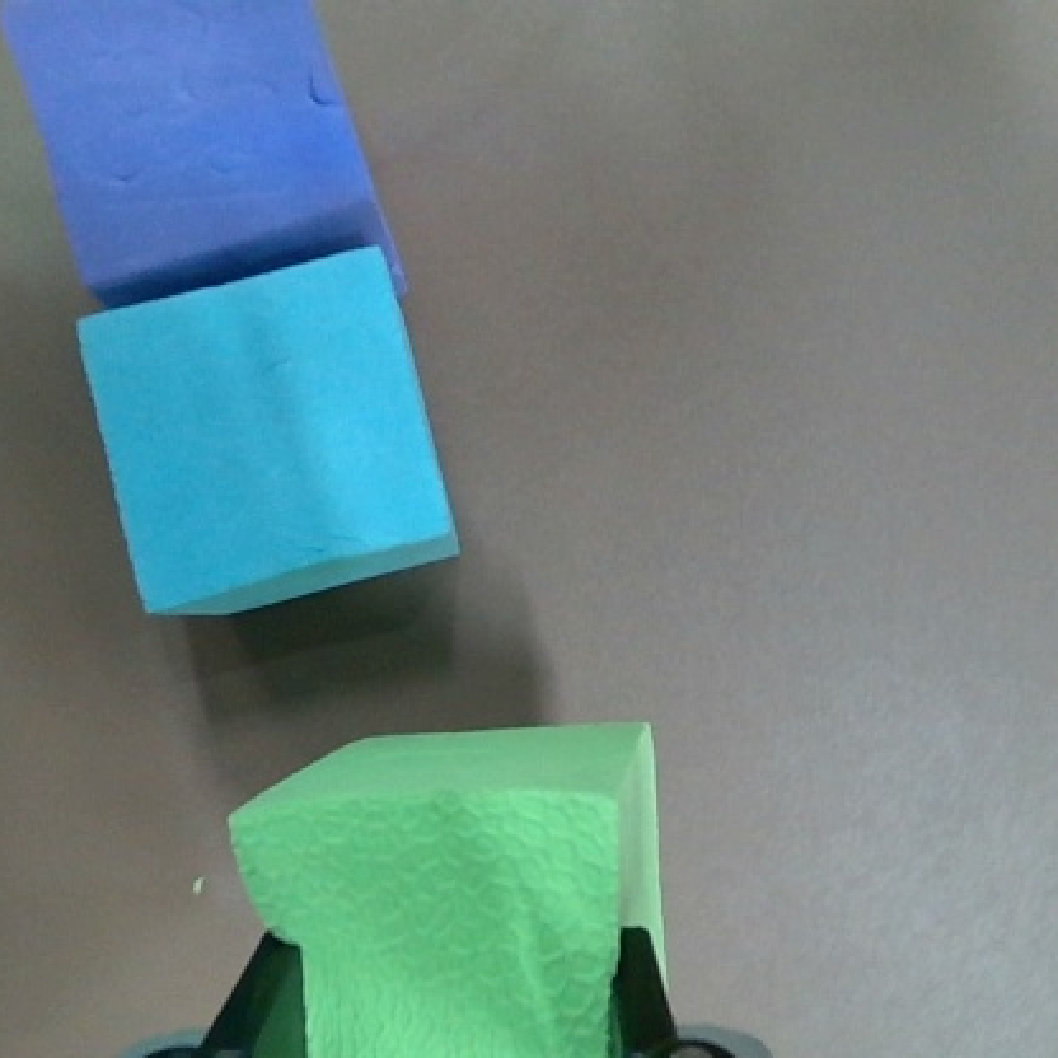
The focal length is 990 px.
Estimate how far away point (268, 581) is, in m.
0.19
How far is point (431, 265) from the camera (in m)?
0.25
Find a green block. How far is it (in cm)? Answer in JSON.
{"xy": [451, 876], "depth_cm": 14.0}
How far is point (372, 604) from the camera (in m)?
0.25
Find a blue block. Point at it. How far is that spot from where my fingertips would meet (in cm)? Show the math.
Where the fingertips would meet: at (457, 972), depth ~ 16.4 cm
Blue block: at (275, 476), depth ~ 18.9 cm
Ahead = object depth - fingertip depth = 18.9 - 16.4 = 2.5 cm
Right of the fingertips ~ -3.6 cm
Down from the fingertips ~ -8.6 cm
Straight-line distance = sqrt(ahead**2 + right**2 + down**2) = sqrt(2.5**2 + (-3.6)**2 + (-8.6)**2) = 9.7 cm
